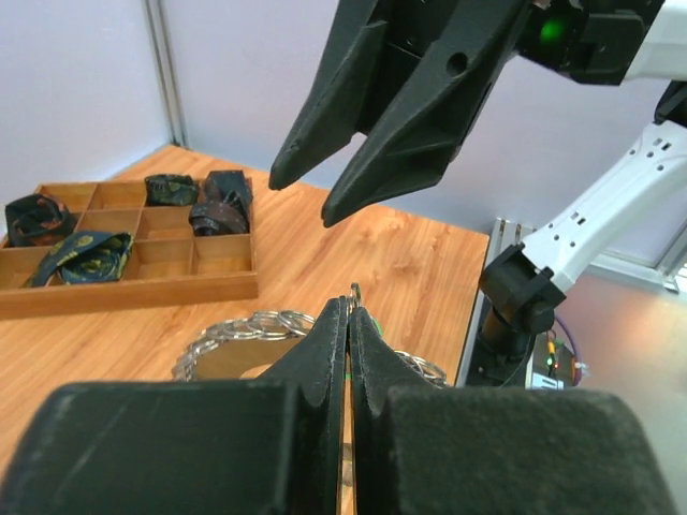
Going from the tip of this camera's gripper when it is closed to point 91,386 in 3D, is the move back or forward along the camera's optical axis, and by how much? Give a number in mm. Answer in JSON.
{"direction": "back", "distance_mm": 115}

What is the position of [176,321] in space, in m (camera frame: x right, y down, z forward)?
(-0.232, 0.080, 0.558)

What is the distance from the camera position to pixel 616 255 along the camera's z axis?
2.429ft

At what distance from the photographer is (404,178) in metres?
0.202

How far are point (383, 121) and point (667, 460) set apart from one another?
537 millimetres

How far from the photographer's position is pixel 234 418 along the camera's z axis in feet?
0.107

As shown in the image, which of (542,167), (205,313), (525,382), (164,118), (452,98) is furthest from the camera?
(164,118)

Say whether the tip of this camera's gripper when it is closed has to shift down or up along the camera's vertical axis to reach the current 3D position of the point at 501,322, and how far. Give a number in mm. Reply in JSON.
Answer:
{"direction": "down", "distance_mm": 57}

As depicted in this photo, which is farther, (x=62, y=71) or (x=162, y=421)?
(x=62, y=71)

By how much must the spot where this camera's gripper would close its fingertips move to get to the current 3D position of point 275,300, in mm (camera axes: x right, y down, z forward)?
(-106, 38, 451)

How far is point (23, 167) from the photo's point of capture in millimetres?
666

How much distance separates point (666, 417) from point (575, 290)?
22.2cm

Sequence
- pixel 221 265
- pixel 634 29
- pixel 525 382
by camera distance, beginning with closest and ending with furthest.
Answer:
pixel 634 29 → pixel 525 382 → pixel 221 265

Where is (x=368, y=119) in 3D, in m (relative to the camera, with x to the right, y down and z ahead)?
(0.010, -0.074, 0.220)

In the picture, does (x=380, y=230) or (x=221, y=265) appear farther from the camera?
(x=380, y=230)

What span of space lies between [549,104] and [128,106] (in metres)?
0.770

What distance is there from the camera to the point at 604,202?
0.437m

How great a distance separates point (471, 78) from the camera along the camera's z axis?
172 millimetres

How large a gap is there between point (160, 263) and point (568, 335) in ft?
1.942

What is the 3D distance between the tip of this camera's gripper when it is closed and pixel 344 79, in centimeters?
9.8

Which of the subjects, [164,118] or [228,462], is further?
[164,118]

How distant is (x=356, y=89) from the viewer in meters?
0.190

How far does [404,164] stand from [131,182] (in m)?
0.652

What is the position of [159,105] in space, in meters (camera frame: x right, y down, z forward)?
(-0.409, -0.334, 0.892)

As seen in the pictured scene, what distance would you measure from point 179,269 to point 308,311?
20.5cm

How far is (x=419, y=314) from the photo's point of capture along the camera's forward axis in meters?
0.604

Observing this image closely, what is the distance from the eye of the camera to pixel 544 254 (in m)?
0.461
